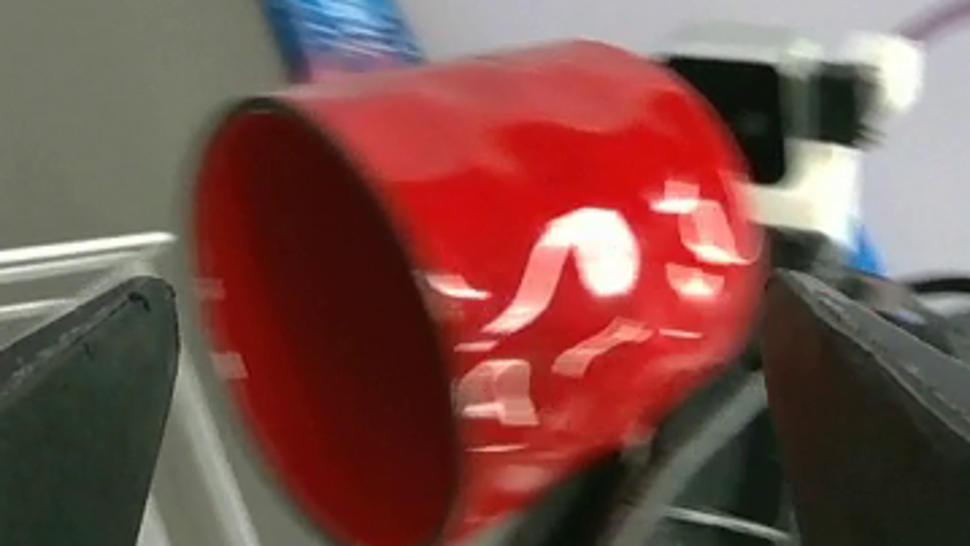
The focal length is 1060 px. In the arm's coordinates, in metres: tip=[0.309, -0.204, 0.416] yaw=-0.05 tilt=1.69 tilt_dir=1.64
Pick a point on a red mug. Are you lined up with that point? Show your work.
Red mug: at (476, 266)
Where the gripper would land, going straight down: (431, 319)
Offset right in the picture ~ 0.005 m
Offset up in the picture ~ 0.012 m
Picture right, in the arm's axes = (cos(yaw), sin(yaw)) = (cos(-0.05), sin(-0.05)) = (0.999, -0.050)
Picture up, in the arm's axes = (-sin(yaw), cos(yaw)) = (0.050, 0.999)
Move = offset right * picture right + offset up * picture up = 0.005 * (0.999, -0.050) + 0.012 * (0.050, 0.999) = (0.006, 0.012) m
Goal = tip + move = (0.309, -0.204) + (0.006, 0.012) = (0.315, -0.192) m
Length of the move = sqrt(0.006**2 + 0.012**2) = 0.013 m
Lined up (within 0.02 m)? 0.013 < 0.02, so yes
